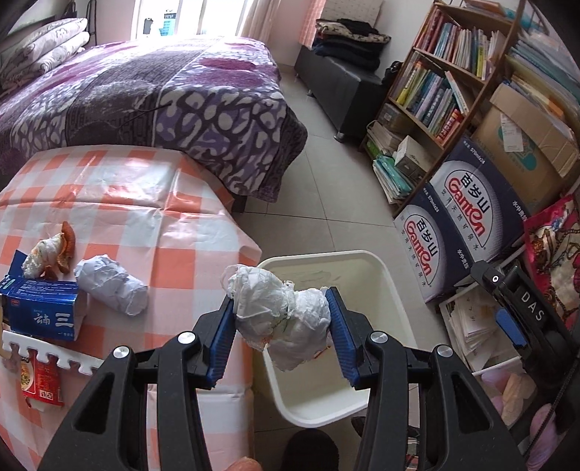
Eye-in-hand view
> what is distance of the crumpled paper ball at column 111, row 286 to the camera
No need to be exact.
About 18 cm from the camera.
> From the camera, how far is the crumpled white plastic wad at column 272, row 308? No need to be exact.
That's 10 cm.
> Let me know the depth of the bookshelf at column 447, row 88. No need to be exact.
It's 59 cm away.
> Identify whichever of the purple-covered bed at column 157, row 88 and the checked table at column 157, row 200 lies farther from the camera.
The purple-covered bed is the farther one.
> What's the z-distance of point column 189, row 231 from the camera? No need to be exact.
Maybe 29 cm.
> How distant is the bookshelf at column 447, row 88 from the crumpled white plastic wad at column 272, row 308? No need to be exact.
99 cm or so.
